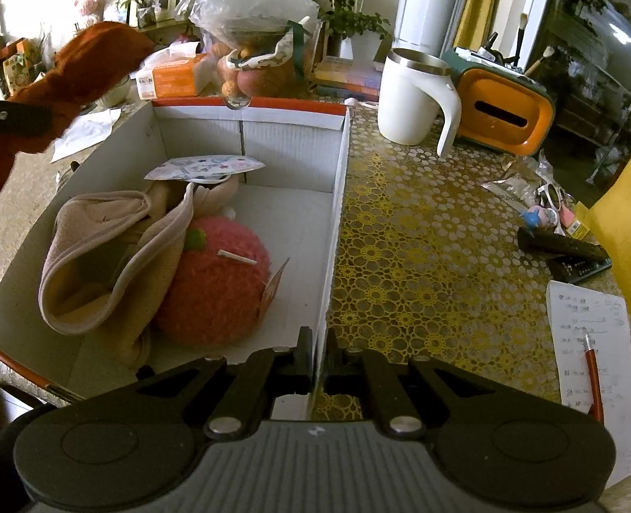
How far from the camera would you say the spot at (102, 62) is?
1. 0.065 m
2. 0.116 m
3. 0.021 m
4. 0.037 m
2.
what depth is the spot at (420, 353) at
1. 0.230 m
2. 0.397 m
1.
Find out if the spot at (466, 153) is farther than 0.3 m from the camera
1. No
2. Yes
2.
